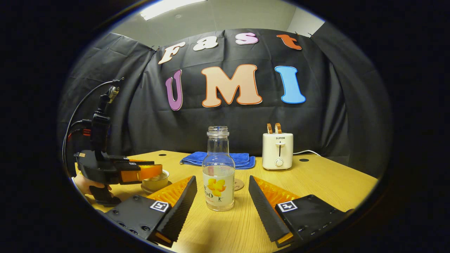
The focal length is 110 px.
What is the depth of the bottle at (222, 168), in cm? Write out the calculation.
True size ≈ 5.5 cm
Edge pixels: (202, 168), (235, 168)
Size in the image = 235 − 202 = 33 px
Depth = focal length × true size ÷ size in the image = 110 × 5.5 ÷ 33 = 18.3 cm
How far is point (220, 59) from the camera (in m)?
0.638
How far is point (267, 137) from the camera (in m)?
0.410
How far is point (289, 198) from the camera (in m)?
0.079
